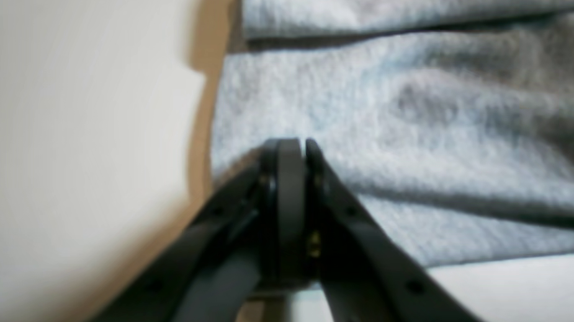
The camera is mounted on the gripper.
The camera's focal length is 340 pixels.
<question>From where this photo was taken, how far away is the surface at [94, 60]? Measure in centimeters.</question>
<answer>15.2</answer>
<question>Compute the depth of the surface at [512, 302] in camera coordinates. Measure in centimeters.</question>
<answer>10.8</answer>
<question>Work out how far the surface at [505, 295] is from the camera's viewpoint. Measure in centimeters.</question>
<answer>10.9</answer>
